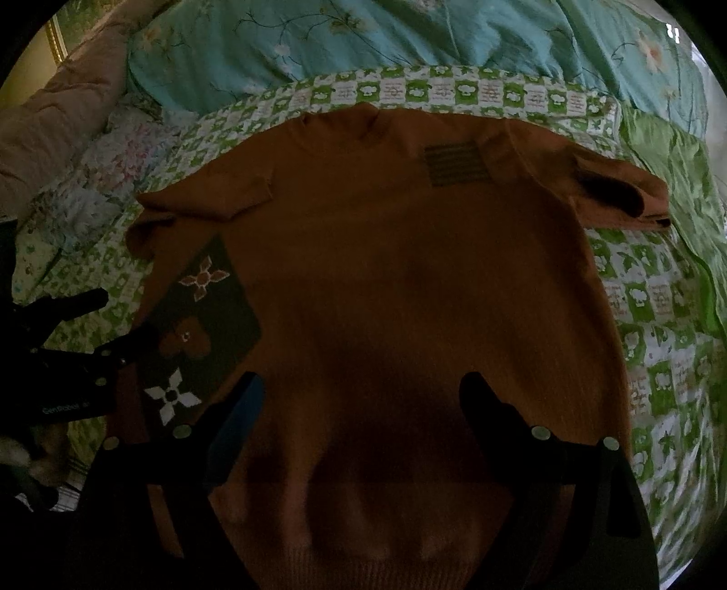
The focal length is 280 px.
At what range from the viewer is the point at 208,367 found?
0.694ft

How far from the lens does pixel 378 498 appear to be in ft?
0.463

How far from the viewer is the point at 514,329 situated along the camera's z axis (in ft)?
0.583

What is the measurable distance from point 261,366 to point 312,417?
0.060 m

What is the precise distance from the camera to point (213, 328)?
23.0 centimetres

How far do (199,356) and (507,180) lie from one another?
34.8cm

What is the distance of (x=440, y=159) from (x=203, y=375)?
32.9 cm

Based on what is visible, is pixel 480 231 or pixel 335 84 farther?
pixel 335 84

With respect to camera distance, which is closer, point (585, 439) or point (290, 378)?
point (585, 439)

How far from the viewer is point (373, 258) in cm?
23.5

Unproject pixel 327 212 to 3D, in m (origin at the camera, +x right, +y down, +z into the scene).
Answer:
(-0.035, -0.086, 0.270)

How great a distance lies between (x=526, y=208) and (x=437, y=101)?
257mm

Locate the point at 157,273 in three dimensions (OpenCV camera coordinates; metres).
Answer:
(-0.254, -0.031, 0.280)

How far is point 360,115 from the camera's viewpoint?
1.060 ft

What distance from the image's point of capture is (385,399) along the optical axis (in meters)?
0.177

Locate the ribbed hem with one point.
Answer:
(377, 567)

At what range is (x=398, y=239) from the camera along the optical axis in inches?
9.46

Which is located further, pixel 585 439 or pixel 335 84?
pixel 335 84

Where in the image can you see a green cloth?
(668, 164)
